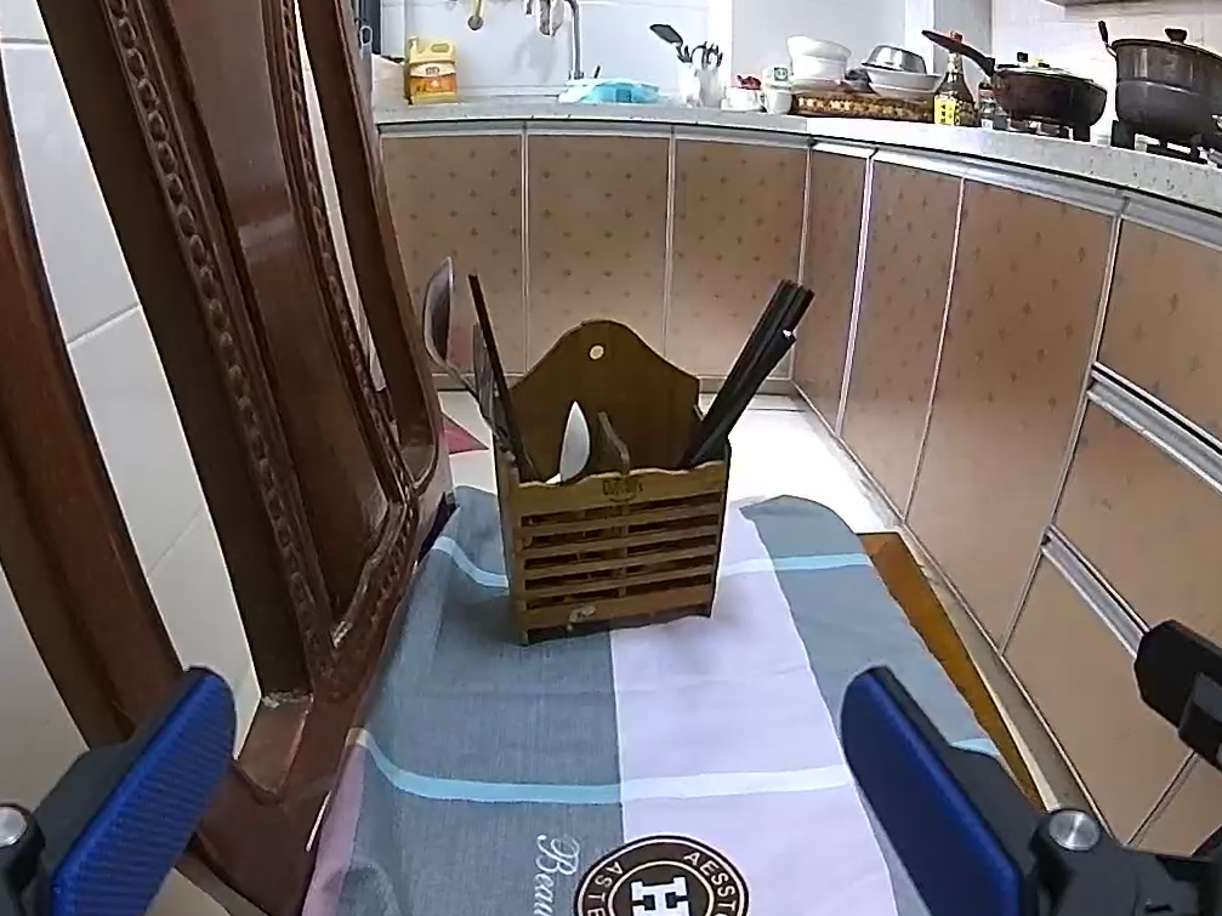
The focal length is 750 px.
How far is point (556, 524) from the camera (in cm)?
46.2
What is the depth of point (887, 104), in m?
1.56
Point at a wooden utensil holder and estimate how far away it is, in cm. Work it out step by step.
Position in the image: (606, 546)
Endpoints: (594, 322), (631, 621)
Span in the image = √((631 - 594)² + (621 - 322)²) = 301 px
True span ≈ 20.5 cm
Depth = focal length · true span / span in the image = 750 · 20.5 / 301 = 51.1 cm
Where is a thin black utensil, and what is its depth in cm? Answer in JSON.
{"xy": [505, 426], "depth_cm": 45.1}
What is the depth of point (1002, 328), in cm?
97.2
